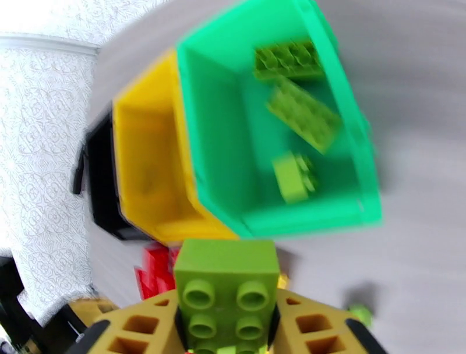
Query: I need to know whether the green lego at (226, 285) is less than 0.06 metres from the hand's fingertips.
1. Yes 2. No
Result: 1
